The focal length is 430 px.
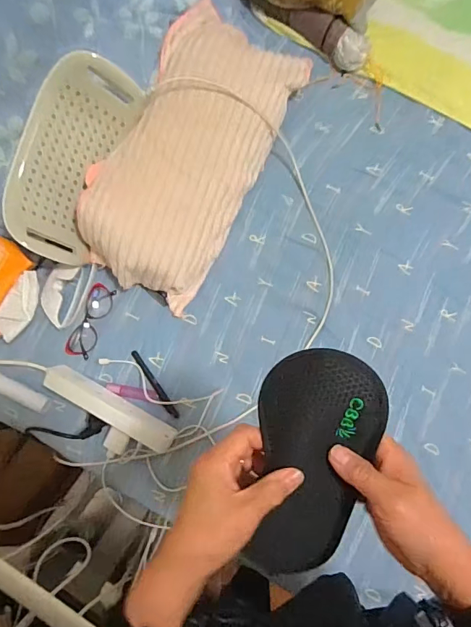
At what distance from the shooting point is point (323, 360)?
1.065 feet

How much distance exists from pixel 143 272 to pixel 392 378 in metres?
0.466

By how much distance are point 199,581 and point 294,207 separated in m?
0.675

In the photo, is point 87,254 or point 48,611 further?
point 87,254

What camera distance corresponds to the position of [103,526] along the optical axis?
1096 millimetres

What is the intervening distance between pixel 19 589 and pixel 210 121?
2.470 ft

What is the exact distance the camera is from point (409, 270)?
0.799m

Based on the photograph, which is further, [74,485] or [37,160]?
[74,485]

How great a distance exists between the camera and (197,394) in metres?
0.745

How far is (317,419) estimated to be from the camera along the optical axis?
0.326 m

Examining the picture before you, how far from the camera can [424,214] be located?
81.6 centimetres

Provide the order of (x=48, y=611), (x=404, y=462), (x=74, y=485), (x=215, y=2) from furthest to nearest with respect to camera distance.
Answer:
1. (x=74, y=485)
2. (x=215, y=2)
3. (x=48, y=611)
4. (x=404, y=462)

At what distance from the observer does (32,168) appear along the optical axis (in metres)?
0.716

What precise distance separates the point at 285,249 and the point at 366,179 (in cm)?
20.4

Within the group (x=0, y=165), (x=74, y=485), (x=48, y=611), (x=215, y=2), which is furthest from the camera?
(x=74, y=485)

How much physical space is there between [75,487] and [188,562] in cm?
98.9

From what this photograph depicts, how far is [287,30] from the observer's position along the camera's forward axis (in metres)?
0.903

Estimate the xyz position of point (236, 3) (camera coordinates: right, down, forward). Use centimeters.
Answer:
(0.2, -58.3, 87.6)

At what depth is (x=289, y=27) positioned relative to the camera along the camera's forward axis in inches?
35.47

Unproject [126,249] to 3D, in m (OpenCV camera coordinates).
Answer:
(-0.176, -0.101, 0.712)

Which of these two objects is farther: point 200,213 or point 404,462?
point 200,213

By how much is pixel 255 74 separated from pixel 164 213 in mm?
290

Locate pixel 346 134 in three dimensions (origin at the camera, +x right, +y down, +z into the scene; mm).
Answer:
(210, -335, 849)
